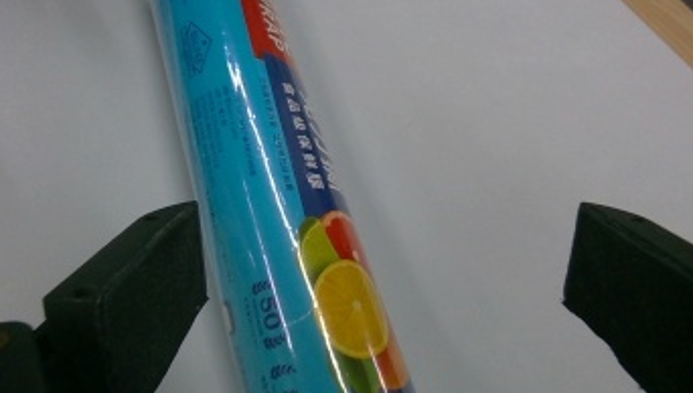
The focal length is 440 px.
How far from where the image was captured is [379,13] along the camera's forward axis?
11.10 inches

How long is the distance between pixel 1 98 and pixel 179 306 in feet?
0.65

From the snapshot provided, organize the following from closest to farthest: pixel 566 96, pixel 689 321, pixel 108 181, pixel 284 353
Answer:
pixel 689 321
pixel 284 353
pixel 108 181
pixel 566 96

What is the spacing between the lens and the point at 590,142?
0.27 m

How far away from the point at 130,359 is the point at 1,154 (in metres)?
0.19

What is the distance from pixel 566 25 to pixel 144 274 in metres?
0.33

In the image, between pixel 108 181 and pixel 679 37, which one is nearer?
pixel 108 181

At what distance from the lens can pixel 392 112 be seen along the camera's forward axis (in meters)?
0.25

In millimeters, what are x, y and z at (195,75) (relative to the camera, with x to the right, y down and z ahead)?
(-61, -48, 176)

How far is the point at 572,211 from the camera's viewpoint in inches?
9.63

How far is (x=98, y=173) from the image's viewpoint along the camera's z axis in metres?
0.20

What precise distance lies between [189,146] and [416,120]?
130 millimetres

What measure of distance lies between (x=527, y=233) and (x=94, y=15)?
265 mm

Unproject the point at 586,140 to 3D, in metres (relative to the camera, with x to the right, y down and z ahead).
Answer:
(0.147, -0.034, 0.268)

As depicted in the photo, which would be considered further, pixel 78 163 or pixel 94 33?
pixel 94 33

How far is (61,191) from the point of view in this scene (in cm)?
19.8

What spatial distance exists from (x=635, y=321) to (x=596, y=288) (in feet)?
0.03

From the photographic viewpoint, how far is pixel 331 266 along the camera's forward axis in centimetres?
14.7

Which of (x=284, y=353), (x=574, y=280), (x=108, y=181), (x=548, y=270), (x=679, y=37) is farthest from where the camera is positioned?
(x=679, y=37)

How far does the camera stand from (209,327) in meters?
0.19

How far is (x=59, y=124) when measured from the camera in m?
0.21

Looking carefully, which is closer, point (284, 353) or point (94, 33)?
point (284, 353)

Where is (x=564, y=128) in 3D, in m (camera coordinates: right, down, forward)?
(0.134, -0.042, 0.269)
